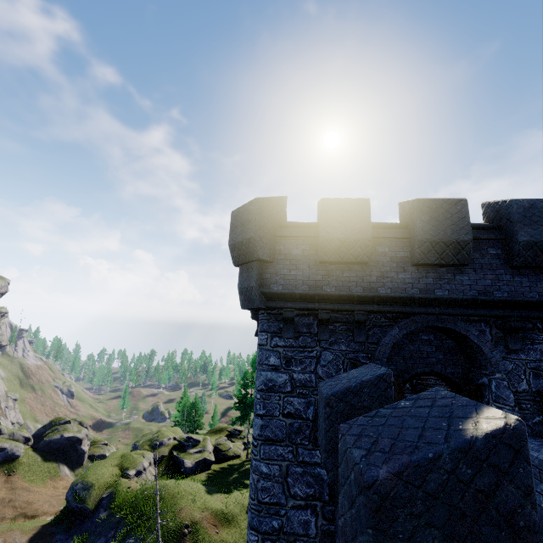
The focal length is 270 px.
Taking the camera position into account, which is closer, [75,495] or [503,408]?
[503,408]

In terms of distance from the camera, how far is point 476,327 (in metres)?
7.50

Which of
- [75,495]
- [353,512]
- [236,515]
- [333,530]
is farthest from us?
[75,495]

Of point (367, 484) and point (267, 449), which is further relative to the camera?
point (267, 449)

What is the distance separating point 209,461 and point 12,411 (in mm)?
71589

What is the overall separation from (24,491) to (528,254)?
43935mm

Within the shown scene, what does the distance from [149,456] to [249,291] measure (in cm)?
3172

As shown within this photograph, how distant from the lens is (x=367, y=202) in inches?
297

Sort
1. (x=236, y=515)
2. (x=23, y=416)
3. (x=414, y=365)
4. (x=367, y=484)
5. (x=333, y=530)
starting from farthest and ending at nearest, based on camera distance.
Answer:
(x=23, y=416) → (x=236, y=515) → (x=414, y=365) → (x=333, y=530) → (x=367, y=484)

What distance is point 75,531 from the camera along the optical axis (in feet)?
67.3

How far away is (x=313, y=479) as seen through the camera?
23.0 feet

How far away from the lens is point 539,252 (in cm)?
698

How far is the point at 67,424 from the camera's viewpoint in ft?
119

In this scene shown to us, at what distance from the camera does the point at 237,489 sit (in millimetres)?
23688

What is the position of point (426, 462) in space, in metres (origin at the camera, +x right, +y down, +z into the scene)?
(1.19, 1.47, 2.09)

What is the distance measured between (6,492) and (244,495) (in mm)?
24649

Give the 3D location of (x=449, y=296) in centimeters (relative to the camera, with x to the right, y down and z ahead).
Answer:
(474, 67, 723)

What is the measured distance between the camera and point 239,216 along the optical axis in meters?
8.32

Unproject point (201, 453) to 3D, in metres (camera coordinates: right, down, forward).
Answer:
(-7.81, 20.30, 30.28)

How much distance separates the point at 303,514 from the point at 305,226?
7611 millimetres

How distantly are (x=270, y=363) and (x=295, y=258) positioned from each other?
3.10 m

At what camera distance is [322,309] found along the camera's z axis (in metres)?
7.59

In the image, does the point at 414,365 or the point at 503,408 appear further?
the point at 414,365
